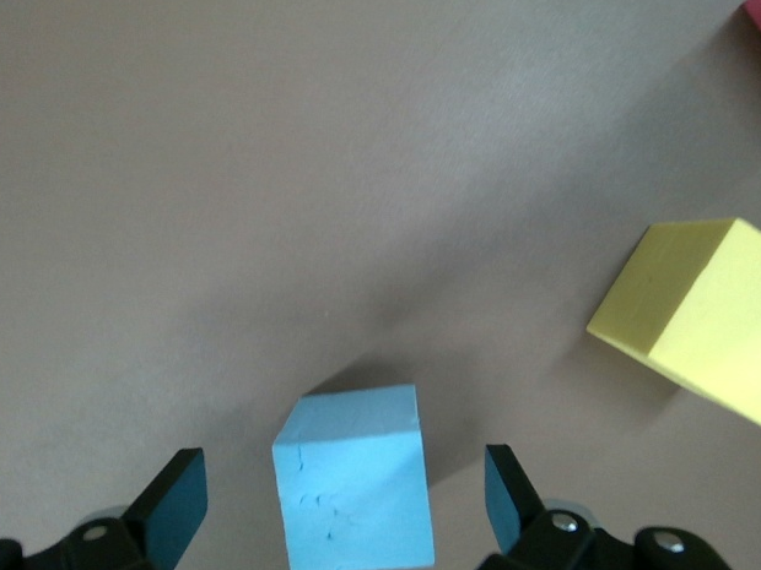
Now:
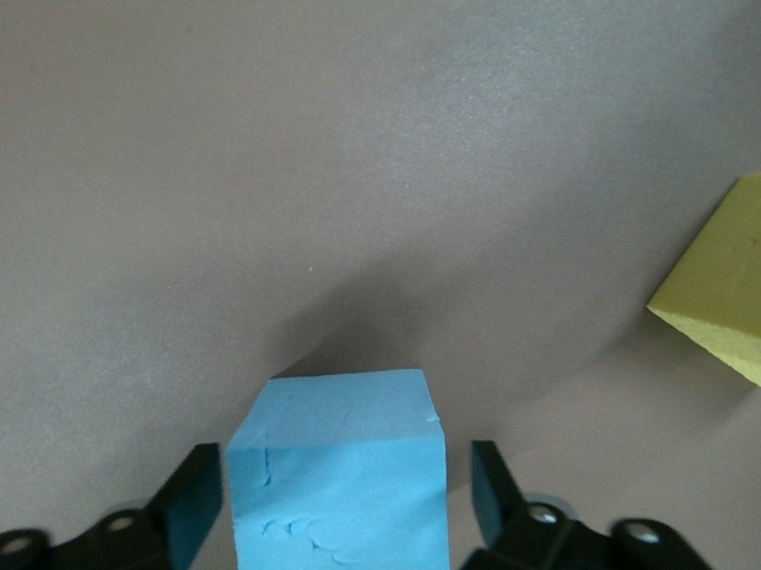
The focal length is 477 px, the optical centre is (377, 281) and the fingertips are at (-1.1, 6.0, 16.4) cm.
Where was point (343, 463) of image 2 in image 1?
[352, 454]
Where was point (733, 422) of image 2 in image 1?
[665, 416]
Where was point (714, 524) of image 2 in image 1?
[658, 498]
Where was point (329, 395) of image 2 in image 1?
[344, 407]
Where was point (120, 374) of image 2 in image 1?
[191, 398]
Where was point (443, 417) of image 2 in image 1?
[428, 420]
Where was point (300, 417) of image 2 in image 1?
[322, 423]
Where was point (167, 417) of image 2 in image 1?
[226, 429]
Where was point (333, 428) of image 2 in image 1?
[345, 430]
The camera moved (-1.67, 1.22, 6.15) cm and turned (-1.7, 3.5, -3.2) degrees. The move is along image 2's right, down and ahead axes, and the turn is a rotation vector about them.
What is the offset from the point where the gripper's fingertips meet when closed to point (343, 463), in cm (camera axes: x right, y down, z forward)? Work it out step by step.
In image 1: (352, 454)
Lens distortion: small
Without the rotation = (352, 454) rotated by (1.7, -3.5, 3.2) degrees = (314, 437)
Disparity in x = 314 - 343 = -29 px
Pixels from centre = 314 - 377 = -63 px
Depth = (focal length × move right - pixels from centre × move ahead) / disparity = (477 × (-1.67) - (-63) × 6.15) / (-29) = (-796.59 - (-387.45)) / (-29) = -409.14 / (-29) = 14.1 cm
Right of the camera = (x - centre x) × depth / focal length = (343 - 377) × 14.1 / 477 = -1.0 cm
Down from the camera = (y - centre y) × depth / focal length = (463 - 281) × 14.1 / 477 = 5.4 cm
Offset = (right, down, depth) - fingertips = (-1.0, 5.4, 14.1) - (-1.1, 6.0, 16.4) = (0.1, -0.6, -2.3) cm
Is that point where the fingertips would close? yes
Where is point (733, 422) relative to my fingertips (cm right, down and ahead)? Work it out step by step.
In image 1: (665, 416)
Lens distortion: small
Without the rotation = (665, 416) rotated by (1.7, -3.5, 3.2) degrees = (617, 411)
Disparity in x = 617 - 733 = -116 px
Pixels from centre = 617 - 377 = 240 px
Depth = (focal length × move right - pixels from centre × move ahead) / disparity = (477 × (-1.67) - 240 × 6.15) / (-116) = (-796.59 - 1476) / (-116) = -2272.59 / (-116) = 19.6 cm
Right of the camera ≈ 14.8 cm
Down from the camera ≈ 5.9 cm
Offset = (right, down, depth) - fingertips = (14.8, 5.9, 19.6) - (-1.1, 6.0, 16.4) = (15.9, -0.1, 3.2) cm
Is that point where the fingertips would close? no
